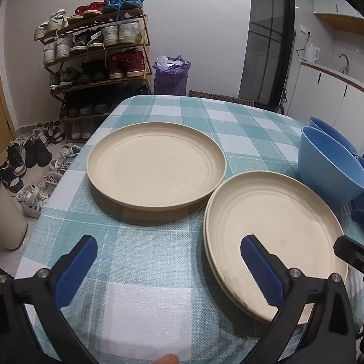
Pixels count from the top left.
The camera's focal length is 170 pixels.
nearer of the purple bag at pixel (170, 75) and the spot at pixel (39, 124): the purple bag at pixel (170, 75)
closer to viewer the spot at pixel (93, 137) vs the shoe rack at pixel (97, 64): the spot at pixel (93, 137)
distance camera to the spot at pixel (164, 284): 13.5 centimeters
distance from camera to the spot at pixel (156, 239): 16.8 centimeters
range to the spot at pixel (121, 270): 13.9 centimeters
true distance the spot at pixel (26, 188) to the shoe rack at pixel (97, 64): 80.3 centimeters
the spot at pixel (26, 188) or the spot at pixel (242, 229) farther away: the spot at pixel (26, 188)
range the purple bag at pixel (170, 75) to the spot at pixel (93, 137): 61.6 centimeters
